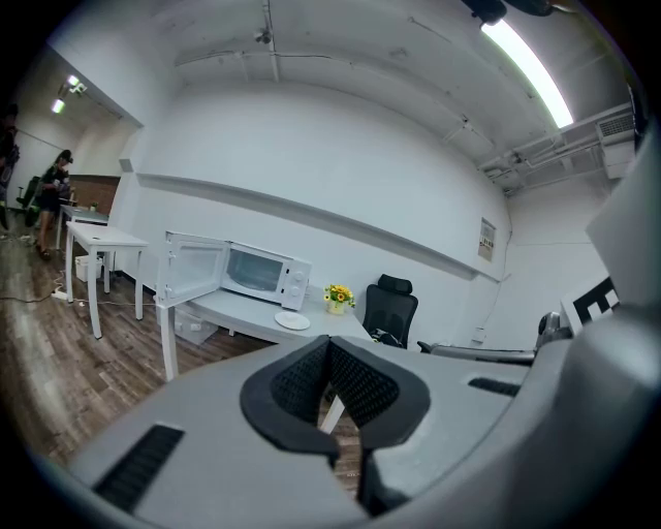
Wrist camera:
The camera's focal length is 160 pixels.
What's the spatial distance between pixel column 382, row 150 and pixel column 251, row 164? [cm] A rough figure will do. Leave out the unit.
138
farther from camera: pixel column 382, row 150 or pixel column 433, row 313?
pixel column 433, row 313
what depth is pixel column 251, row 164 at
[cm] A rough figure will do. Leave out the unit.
128
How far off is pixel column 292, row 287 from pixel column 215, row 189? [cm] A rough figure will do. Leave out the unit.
152
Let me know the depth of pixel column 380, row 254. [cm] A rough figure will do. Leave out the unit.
164
